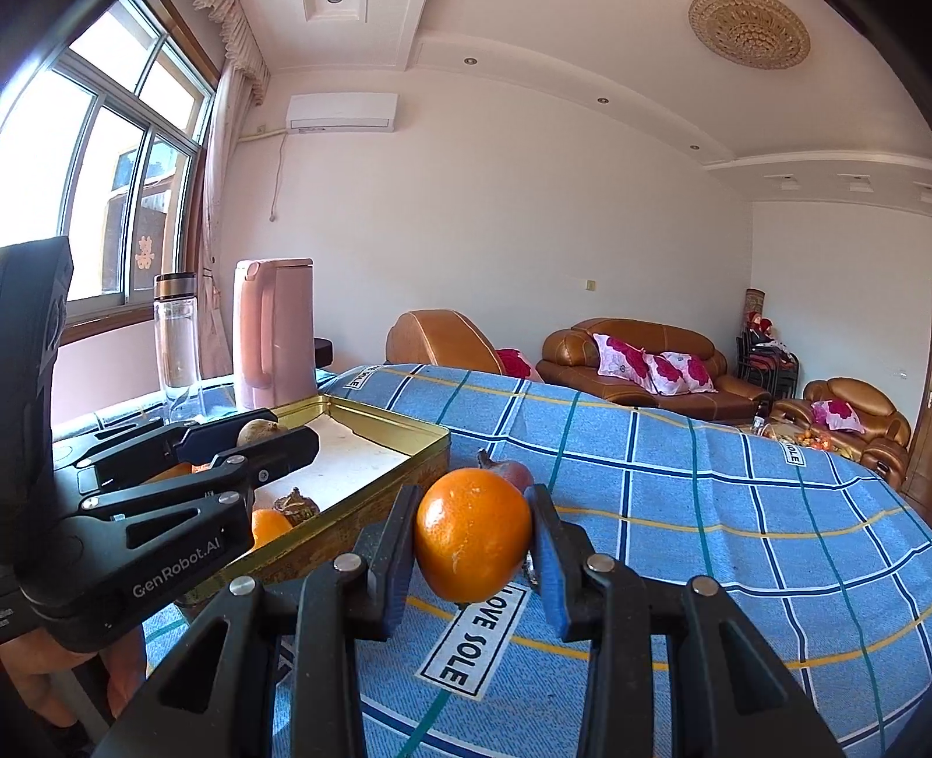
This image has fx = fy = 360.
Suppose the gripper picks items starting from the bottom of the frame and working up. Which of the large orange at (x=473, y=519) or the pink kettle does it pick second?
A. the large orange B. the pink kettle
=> B.
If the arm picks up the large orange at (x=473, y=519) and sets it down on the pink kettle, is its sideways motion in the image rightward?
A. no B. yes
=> A.
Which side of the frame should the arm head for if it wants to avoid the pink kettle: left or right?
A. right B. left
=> A.
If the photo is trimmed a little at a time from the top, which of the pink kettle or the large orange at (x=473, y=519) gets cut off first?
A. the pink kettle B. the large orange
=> A.
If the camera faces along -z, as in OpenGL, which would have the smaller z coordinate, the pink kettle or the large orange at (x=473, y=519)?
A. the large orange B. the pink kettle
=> B.
